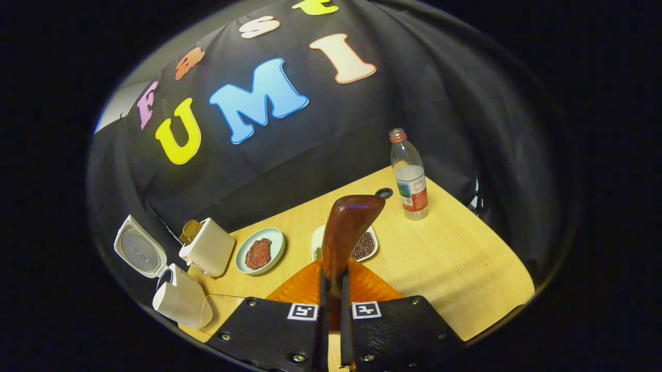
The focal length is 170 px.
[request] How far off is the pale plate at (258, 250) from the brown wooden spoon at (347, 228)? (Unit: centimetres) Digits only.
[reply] 45.9
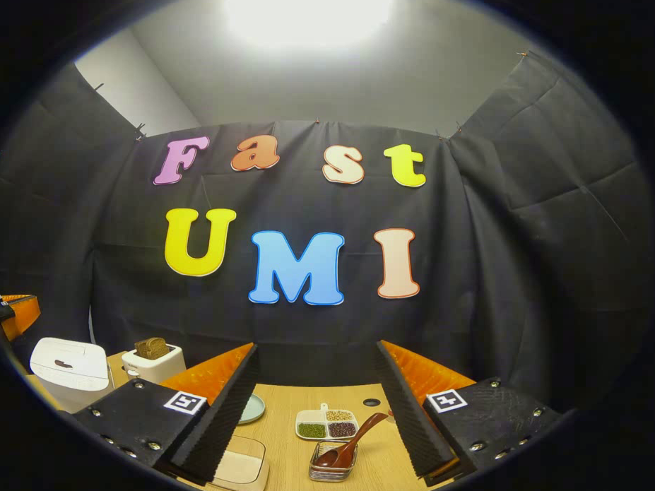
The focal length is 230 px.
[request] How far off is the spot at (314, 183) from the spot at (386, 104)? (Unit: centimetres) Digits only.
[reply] 153.6
